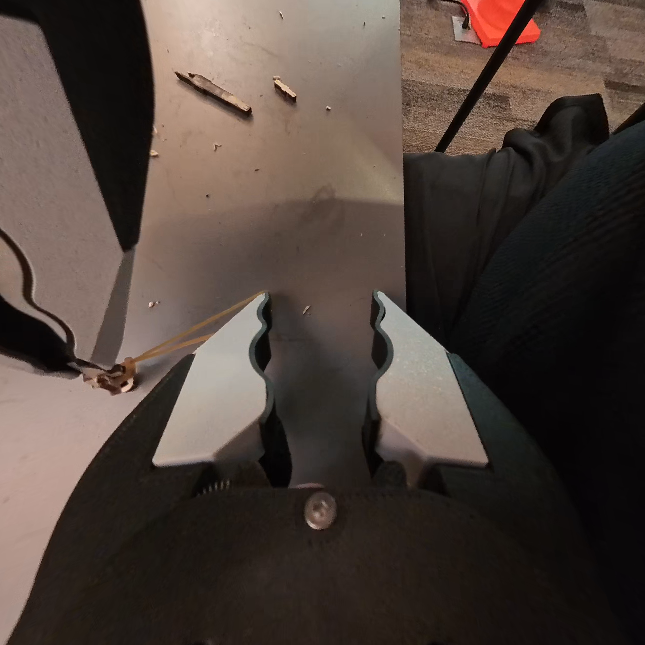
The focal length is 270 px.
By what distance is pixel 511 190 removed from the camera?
188mm

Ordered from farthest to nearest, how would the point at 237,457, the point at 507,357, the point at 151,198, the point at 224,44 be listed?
the point at 224,44
the point at 151,198
the point at 507,357
the point at 237,457

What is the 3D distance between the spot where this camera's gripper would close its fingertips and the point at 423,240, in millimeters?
81

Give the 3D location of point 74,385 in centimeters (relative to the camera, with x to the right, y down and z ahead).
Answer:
(-12.3, 3.1, 13.4)

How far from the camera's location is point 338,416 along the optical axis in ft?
0.472

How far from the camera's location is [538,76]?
1236 millimetres

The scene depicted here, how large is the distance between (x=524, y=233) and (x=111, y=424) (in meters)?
0.239

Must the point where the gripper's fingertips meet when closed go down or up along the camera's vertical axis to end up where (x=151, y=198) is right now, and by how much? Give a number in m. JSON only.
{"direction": "up", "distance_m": 0.059}

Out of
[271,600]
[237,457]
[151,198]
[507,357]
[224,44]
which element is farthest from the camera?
[224,44]

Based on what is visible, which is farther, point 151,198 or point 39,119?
point 151,198

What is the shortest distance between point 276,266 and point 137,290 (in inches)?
3.02

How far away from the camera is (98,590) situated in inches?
1.59

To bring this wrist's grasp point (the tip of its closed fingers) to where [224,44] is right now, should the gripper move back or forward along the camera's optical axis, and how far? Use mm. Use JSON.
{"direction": "forward", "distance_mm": 43}

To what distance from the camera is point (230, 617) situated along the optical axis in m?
0.038

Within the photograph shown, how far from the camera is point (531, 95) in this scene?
1.200 meters

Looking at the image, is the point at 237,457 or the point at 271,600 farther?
the point at 237,457

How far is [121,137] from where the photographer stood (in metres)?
0.054

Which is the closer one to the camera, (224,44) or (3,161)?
(3,161)

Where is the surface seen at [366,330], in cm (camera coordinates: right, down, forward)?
(2.6, 0.5, 15.7)

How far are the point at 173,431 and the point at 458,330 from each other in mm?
155

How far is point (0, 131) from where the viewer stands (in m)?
0.046

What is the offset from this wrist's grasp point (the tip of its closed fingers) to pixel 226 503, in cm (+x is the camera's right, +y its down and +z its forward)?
(-1.8, 4.9, -10.2)

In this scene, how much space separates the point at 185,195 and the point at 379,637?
0.648ft

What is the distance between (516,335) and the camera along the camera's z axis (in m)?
0.133

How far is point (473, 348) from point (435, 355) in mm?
84

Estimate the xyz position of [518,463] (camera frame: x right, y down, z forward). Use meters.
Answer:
(0.044, 0.031, 0.060)

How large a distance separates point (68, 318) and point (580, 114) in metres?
0.337
